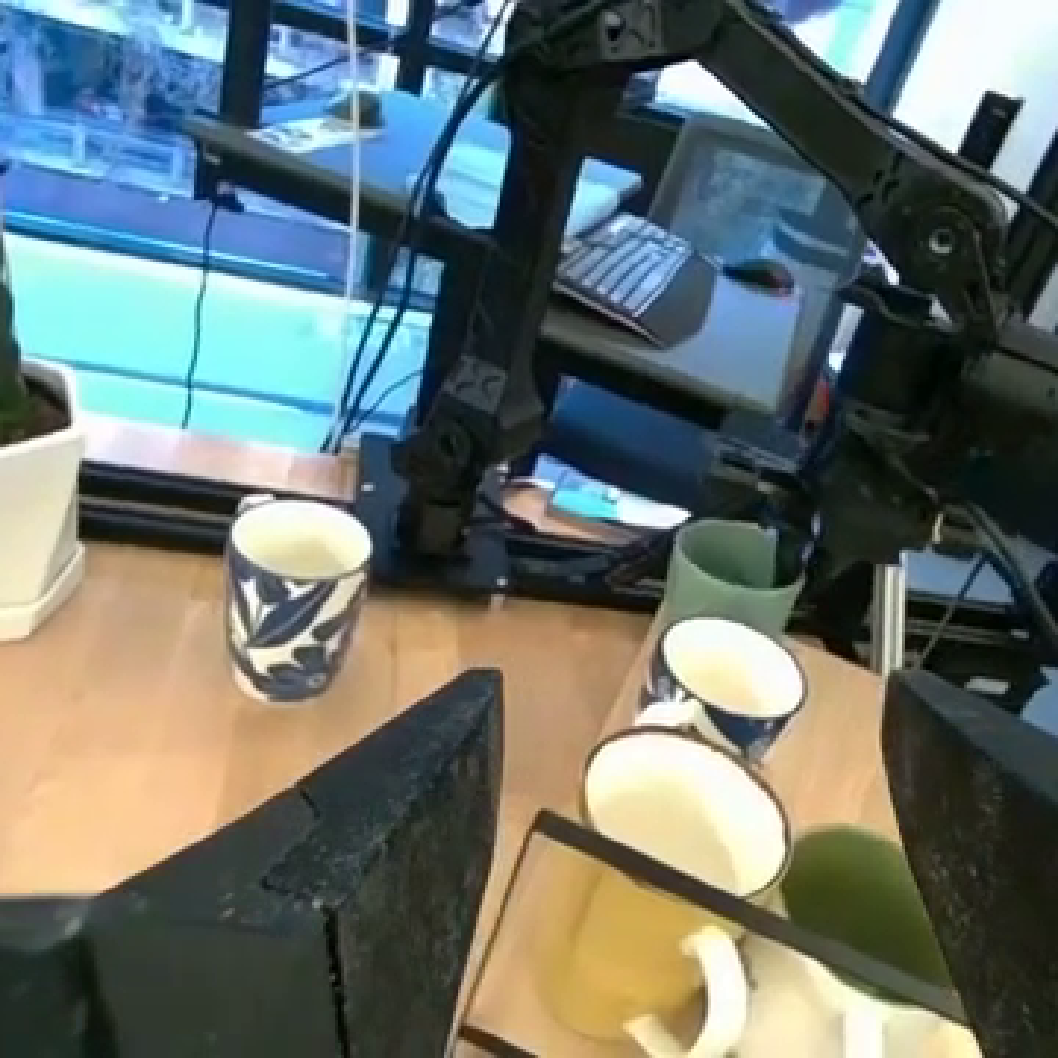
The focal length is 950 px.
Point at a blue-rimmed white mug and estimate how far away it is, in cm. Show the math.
Location: (295, 539)
Edges: (277, 704), (306, 500)
Size in pixels = sqrt((306 - 277)^2 + (704 - 500)^2) = 206 px
True size ≈ 12.9 cm
Distance from the camera = focal length * true size / size in pixels = 950 * 12.9 / 206 = 59.5 cm
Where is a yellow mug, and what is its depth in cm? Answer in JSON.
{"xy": [636, 950], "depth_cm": 38.6}
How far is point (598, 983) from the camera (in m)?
0.41
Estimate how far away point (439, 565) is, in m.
0.74
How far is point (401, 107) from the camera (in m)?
1.36
